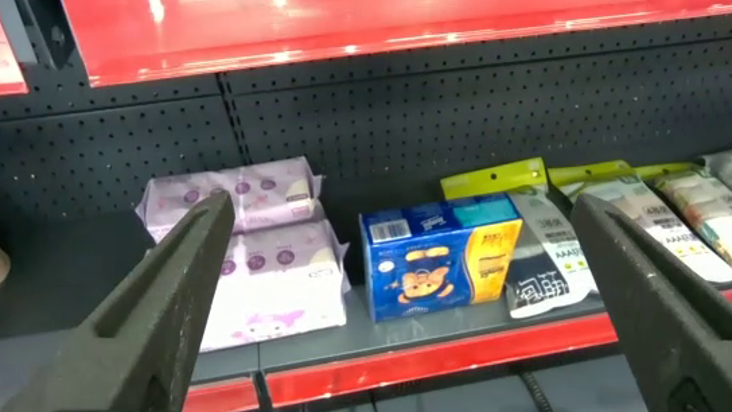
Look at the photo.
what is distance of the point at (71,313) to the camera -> 21.7 inches
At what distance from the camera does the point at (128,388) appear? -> 2.8 inches
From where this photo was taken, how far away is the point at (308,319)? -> 19.5 inches
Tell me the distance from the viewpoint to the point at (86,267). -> 24.0 inches
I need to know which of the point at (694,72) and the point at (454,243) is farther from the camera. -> the point at (694,72)
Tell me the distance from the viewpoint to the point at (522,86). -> 26.3 inches
